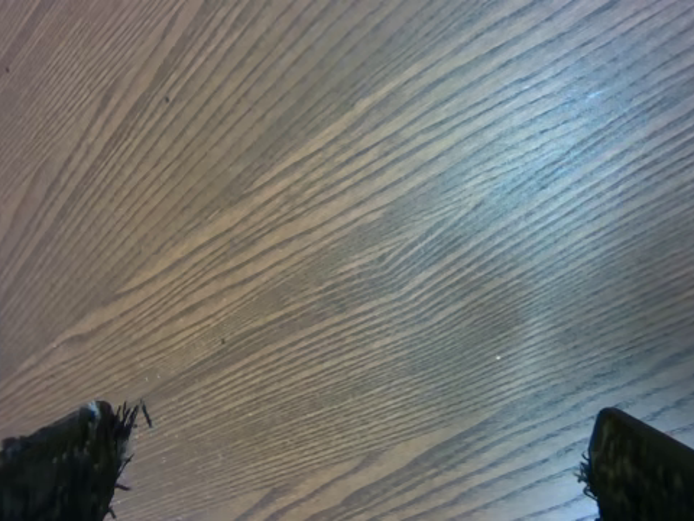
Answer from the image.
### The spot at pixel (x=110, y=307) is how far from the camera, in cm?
About 34.4 cm

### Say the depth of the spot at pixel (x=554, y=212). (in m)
About 0.199 m

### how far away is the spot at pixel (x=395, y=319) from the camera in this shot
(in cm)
About 23.9 cm

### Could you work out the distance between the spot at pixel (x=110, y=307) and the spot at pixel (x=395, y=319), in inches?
About 8.7 in

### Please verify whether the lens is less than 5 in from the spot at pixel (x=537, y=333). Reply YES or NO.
NO

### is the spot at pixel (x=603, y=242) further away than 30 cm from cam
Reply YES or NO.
NO

